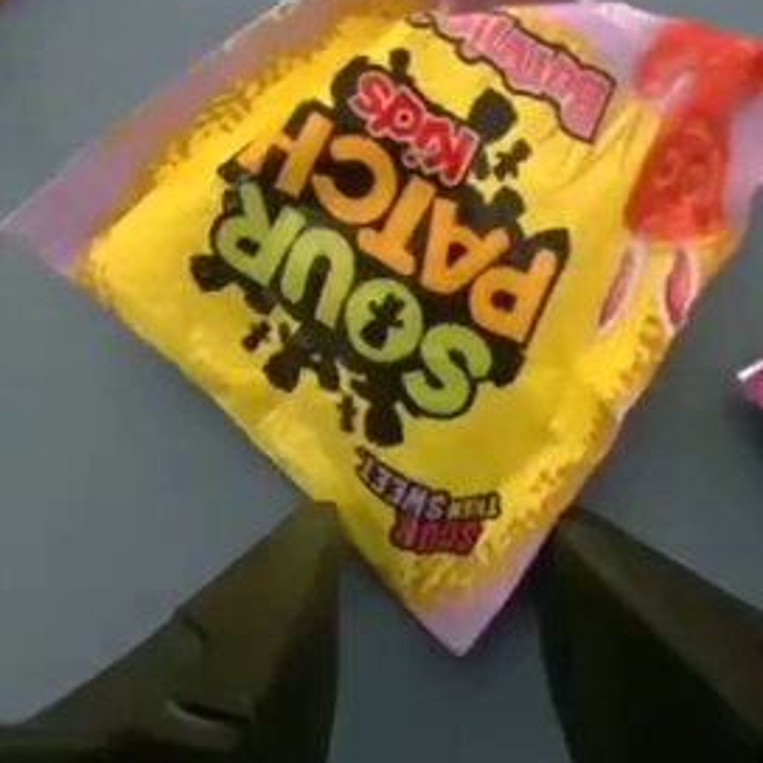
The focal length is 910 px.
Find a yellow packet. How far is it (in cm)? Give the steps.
Position in the image: (430, 180)
Edges: (242, 429), (640, 11)
Span in the image = √((640 - 242)² + (429 - 11)²) = 577 px
True span ≈ 6.2 cm
Depth = focal length · true span / span in the image = 910 · 6.2 / 577 = 9.8 cm
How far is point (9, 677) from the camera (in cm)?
11.6
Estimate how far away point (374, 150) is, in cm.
9.5
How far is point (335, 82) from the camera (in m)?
0.10
